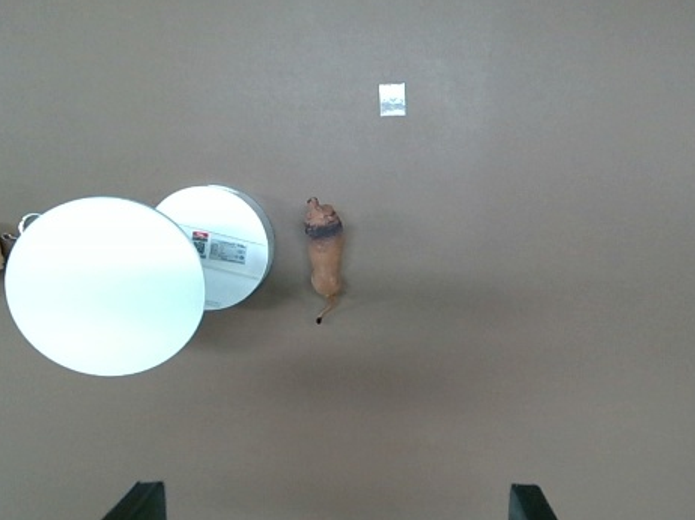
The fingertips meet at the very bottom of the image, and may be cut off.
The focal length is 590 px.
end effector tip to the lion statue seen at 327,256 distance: 37.5 cm
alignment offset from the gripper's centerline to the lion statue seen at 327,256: left 3.5 cm; up 4.9 cm
